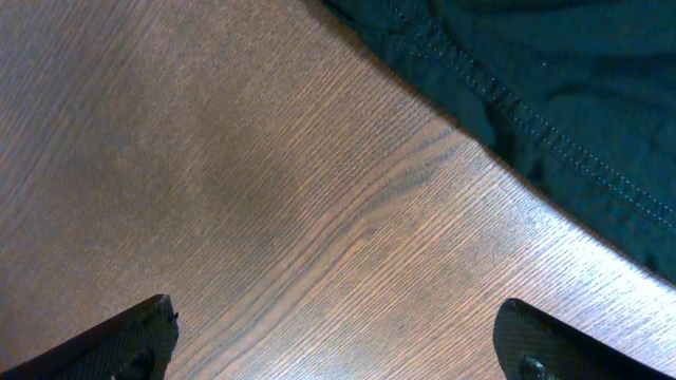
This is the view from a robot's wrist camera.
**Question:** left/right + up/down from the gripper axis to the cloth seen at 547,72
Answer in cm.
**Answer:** It's 10.7 cm right and 5.3 cm up.

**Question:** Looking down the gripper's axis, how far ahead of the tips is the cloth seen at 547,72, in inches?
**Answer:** About 4.3 in.

